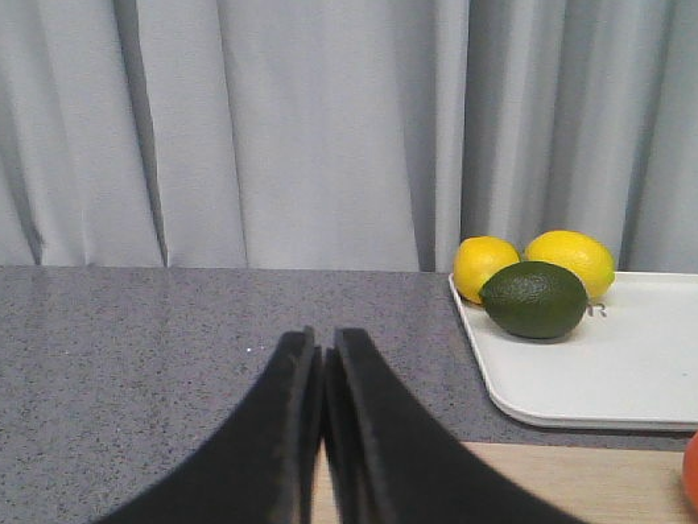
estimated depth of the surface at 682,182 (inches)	28
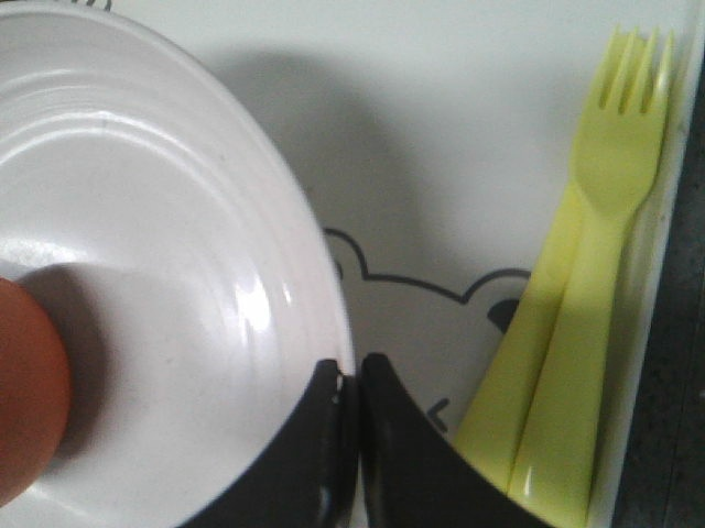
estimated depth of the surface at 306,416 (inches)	3
